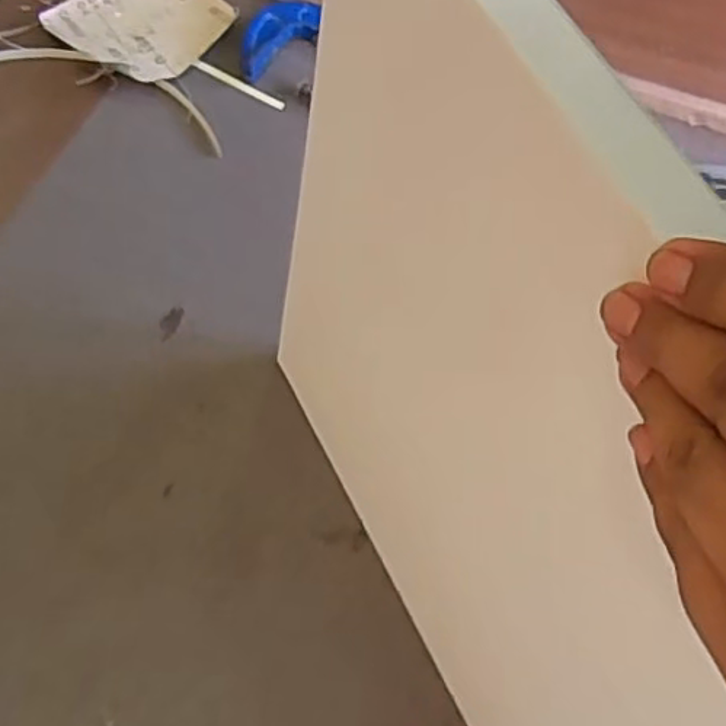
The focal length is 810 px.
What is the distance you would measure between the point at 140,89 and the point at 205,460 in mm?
352

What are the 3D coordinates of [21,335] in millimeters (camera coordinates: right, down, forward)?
(-269, -22, 618)

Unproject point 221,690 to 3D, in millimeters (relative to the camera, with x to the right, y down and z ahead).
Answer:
(-94, 214, 543)

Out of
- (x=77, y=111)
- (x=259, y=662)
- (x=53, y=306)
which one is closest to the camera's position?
(x=259, y=662)

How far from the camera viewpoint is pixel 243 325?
25.58 inches

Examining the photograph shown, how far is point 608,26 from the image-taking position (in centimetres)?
76.1

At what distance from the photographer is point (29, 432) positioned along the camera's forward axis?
0.592 m

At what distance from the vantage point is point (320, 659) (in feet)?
1.845

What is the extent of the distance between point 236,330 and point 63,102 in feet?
0.901

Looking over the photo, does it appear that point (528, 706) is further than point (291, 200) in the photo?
No

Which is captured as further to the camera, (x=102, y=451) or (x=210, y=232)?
(x=210, y=232)

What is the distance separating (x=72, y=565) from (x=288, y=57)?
0.482 meters

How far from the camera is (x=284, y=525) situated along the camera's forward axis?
1.964 ft

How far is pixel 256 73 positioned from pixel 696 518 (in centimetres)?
66.4

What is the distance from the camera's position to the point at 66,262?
0.655 m

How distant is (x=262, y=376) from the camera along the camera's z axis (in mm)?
633

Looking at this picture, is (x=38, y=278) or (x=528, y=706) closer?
(x=528, y=706)

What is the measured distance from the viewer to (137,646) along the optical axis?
1.805ft

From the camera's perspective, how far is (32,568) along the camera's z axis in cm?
56.9

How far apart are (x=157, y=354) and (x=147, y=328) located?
2.7 centimetres

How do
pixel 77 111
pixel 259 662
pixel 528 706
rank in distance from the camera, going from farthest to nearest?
pixel 77 111
pixel 259 662
pixel 528 706

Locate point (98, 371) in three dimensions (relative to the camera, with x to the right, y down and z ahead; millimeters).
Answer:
(-205, 6, 614)

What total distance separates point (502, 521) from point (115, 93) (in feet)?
1.776
